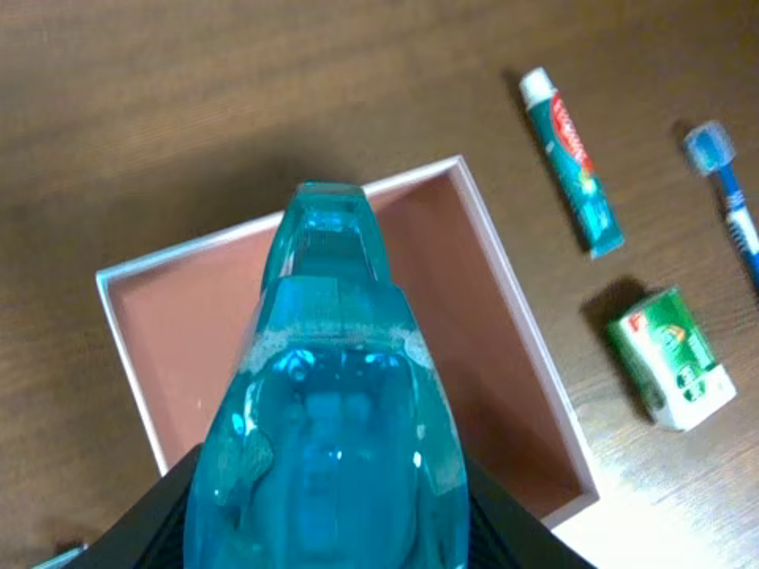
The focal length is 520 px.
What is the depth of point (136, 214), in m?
0.328
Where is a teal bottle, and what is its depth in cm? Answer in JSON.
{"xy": [331, 479], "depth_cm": 6.0}
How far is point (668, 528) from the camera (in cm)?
35.9
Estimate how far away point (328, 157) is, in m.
0.361
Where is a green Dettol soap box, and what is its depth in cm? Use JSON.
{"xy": [685, 386], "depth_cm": 35.0}
